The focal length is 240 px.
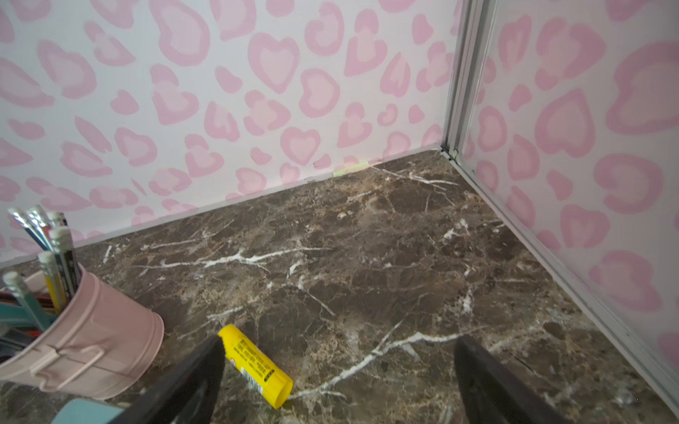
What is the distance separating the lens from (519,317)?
0.250m

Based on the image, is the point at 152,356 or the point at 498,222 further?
the point at 498,222

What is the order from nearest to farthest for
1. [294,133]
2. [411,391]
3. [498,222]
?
[411,391] < [498,222] < [294,133]

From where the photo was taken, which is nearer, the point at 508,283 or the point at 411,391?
the point at 411,391

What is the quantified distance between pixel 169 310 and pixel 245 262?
11.1cm

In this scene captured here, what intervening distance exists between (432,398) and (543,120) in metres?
0.342

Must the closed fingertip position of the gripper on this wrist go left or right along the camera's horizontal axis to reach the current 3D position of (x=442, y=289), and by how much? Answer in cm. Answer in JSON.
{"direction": "right", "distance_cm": 12.5}

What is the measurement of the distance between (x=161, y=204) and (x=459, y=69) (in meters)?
0.591

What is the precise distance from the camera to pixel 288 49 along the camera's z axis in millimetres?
348

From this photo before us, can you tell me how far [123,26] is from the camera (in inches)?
11.86

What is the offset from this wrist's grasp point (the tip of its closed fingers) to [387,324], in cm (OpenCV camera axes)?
(5.7, 6.6, 17.2)

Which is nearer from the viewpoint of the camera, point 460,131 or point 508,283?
point 508,283

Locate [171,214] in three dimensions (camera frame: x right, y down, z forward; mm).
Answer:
(-338, 3, 485)

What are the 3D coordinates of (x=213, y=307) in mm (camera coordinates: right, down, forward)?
(-164, 117, 316)

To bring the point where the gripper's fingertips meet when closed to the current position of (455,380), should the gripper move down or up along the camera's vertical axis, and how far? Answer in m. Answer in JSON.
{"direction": "down", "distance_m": 0.097}

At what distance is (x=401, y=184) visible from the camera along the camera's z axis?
16.14 inches

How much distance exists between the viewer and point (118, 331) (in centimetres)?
24.5

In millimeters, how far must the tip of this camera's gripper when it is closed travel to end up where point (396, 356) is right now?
184

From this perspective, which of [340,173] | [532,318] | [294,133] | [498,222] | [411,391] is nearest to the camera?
[411,391]

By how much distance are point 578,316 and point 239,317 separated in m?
0.374

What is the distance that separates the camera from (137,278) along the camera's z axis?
14.58 inches

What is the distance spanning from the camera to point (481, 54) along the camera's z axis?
0.374 metres

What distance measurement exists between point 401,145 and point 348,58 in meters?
0.189

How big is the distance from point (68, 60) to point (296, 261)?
1.279ft

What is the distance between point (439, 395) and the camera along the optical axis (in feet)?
0.720

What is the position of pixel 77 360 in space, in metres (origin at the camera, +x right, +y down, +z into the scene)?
(-0.237, 0.126, 0.217)

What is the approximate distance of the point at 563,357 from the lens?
0.222 meters
